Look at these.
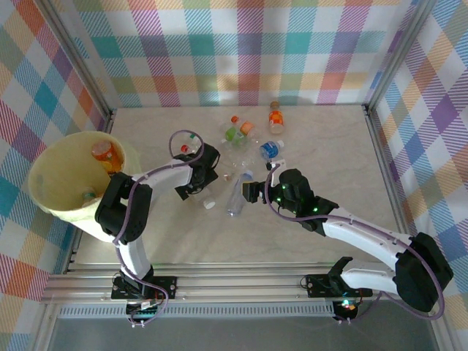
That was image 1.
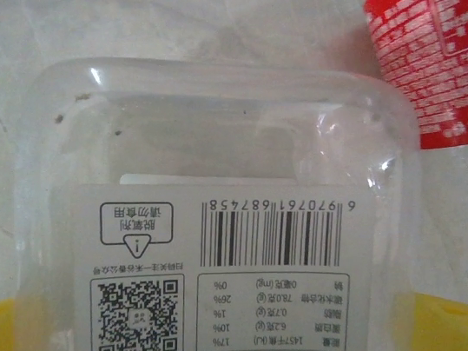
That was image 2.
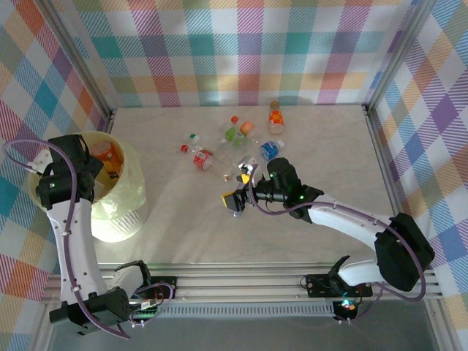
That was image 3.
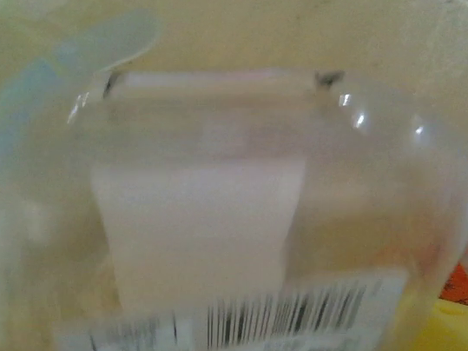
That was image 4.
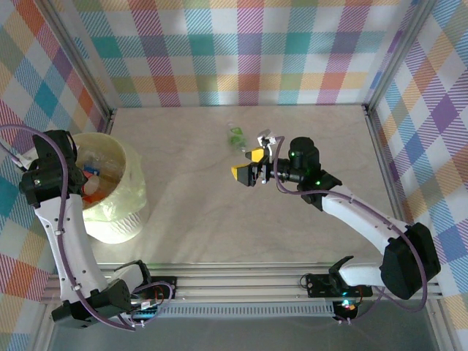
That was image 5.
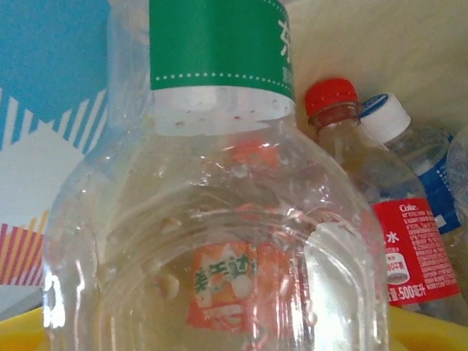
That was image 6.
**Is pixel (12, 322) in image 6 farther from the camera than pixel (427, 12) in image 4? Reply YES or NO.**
NO

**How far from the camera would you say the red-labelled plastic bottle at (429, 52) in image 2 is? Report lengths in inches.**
3.3 inches

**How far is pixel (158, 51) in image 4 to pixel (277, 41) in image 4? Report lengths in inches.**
2.3 inches

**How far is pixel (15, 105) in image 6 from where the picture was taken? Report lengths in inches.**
7.0 inches

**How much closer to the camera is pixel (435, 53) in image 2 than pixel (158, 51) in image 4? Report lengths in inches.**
2.6 inches

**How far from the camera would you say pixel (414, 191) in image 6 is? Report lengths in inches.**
6.8 inches

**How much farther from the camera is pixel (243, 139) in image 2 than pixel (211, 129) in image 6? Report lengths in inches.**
1.8 inches

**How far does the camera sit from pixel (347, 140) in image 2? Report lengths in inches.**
5.0 inches

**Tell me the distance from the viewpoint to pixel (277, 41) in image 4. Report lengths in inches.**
6.6 inches

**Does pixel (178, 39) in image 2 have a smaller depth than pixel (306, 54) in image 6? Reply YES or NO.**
YES

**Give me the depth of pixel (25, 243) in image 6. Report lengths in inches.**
11.4 inches

